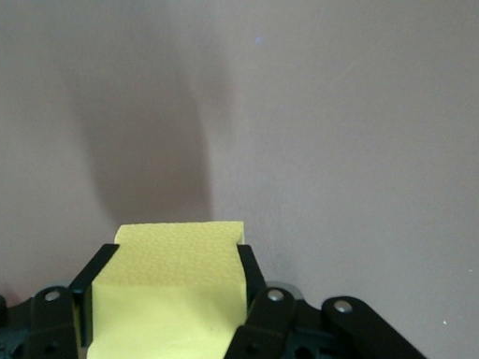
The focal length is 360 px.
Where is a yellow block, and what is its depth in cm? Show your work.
Pixel: (169, 293)
Opposite edges: (93, 290), (245, 290)
Size in pixels = 245 - 93 = 152 px
Physical size ≈ 5.3 cm
Depth = focal length * physical size / size in pixels = 360 * 5.3 / 152 = 12.6 cm
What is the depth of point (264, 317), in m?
0.102
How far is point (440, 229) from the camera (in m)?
0.248
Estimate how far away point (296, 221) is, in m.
0.245
